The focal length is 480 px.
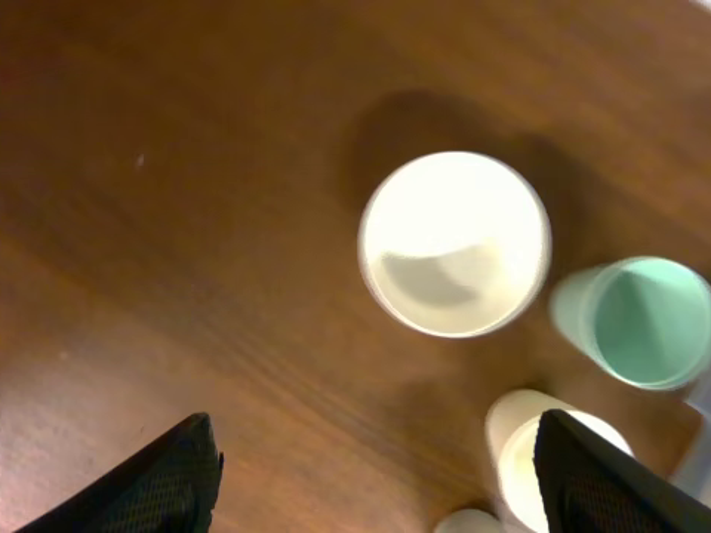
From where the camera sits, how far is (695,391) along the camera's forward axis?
349 millimetres

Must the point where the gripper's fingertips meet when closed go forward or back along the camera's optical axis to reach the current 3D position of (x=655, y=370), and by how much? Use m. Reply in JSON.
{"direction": "forward", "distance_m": 0.186}

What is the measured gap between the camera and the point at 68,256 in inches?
14.54

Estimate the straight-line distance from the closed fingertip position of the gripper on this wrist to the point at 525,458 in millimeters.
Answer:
217

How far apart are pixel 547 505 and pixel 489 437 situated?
276mm

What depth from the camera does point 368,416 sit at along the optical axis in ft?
1.189

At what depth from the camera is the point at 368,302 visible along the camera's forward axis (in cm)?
36.1

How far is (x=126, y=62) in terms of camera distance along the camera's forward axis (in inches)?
14.38

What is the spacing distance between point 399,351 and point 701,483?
242 millimetres

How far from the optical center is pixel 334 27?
359 millimetres

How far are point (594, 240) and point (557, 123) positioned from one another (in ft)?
0.304

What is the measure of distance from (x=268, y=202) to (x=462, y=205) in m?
0.144

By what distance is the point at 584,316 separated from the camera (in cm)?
27.7

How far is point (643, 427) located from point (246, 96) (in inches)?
15.42

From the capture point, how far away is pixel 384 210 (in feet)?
1.118

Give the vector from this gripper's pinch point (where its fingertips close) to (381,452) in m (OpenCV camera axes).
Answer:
(0.015, 0.107, 0.268)

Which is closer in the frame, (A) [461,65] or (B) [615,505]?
(B) [615,505]

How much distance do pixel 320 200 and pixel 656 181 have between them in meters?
0.255

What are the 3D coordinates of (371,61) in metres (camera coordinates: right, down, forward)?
(0.012, -0.153, 0.358)

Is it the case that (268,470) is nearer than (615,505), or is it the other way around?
(615,505)

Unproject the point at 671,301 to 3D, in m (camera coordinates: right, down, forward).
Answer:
(0.202, 0.022, 0.294)

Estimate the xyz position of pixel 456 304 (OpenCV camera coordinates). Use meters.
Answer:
(0.076, 0.028, 0.354)

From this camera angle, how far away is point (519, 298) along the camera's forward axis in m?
0.318

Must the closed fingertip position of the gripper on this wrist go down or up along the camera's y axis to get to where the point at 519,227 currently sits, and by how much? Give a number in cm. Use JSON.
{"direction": "up", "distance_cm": 6.1}
